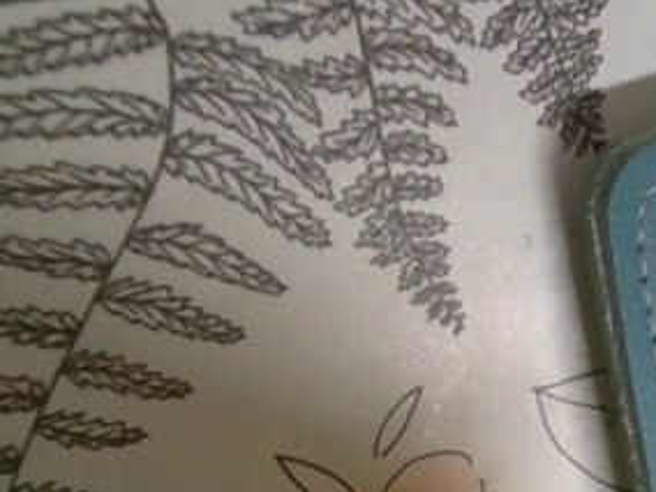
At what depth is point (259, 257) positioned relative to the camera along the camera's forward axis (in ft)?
0.227

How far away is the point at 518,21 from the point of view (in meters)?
0.071

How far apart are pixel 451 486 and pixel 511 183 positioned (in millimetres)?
28

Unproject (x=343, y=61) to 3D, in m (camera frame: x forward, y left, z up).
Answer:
(0.067, -0.001, 0.013)

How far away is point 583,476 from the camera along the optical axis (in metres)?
0.085

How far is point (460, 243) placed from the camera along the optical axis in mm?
74

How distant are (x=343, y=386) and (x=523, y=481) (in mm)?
22

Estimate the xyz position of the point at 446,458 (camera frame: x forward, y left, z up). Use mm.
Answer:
(79, -11, -19)

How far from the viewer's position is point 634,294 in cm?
7.4

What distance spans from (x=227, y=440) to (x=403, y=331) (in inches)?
0.65

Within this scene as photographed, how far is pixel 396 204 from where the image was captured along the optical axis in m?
0.071

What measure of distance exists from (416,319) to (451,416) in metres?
0.010

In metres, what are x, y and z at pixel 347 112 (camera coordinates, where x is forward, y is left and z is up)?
(0.068, -0.002, 0.010)

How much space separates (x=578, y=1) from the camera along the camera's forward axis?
0.237 ft

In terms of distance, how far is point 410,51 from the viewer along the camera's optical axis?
69 mm

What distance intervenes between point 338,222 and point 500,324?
18 millimetres

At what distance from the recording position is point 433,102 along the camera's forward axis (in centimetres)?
7.0
